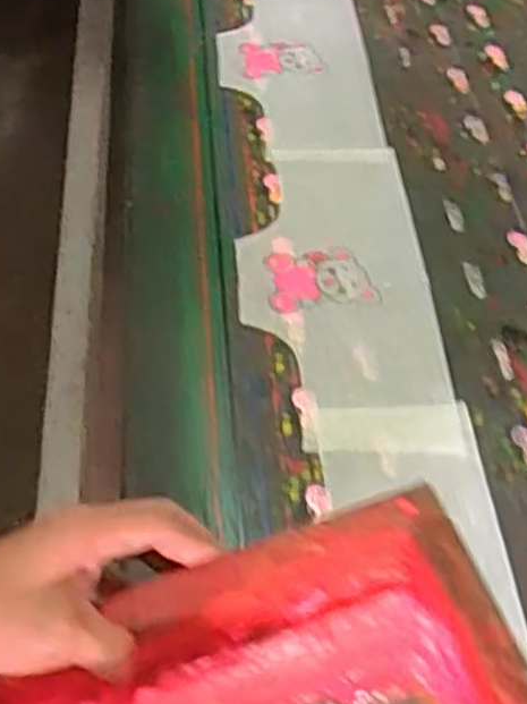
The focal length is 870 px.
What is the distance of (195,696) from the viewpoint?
1.527 feet

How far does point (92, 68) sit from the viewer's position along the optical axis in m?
0.85

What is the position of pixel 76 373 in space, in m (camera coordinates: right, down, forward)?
(-0.140, 0.015, 0.646)

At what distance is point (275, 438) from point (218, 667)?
189 mm

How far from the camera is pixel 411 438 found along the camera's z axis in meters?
0.62

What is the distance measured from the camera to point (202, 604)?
453mm

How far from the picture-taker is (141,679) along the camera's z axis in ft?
1.53

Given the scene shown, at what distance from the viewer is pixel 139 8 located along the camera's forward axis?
0.97 m

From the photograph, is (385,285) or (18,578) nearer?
(18,578)

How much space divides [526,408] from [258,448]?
199 mm

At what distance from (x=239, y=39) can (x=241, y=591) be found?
2.031 feet

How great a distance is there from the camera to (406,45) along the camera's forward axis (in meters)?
0.88

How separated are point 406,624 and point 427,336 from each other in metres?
0.26

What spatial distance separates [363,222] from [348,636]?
0.37m

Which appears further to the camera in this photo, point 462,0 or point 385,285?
point 462,0

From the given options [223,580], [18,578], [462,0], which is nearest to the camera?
[18,578]

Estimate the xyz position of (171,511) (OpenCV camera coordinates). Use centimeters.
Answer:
(-4.8, 8.1, 45.7)

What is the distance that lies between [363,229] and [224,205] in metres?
0.12

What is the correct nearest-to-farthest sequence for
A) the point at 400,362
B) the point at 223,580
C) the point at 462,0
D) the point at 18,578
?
the point at 18,578
the point at 223,580
the point at 400,362
the point at 462,0

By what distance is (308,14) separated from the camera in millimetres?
916

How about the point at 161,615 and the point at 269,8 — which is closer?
the point at 161,615

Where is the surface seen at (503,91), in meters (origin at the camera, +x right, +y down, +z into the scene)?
(0.240, -0.261, 0.857)

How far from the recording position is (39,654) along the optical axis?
0.41 meters
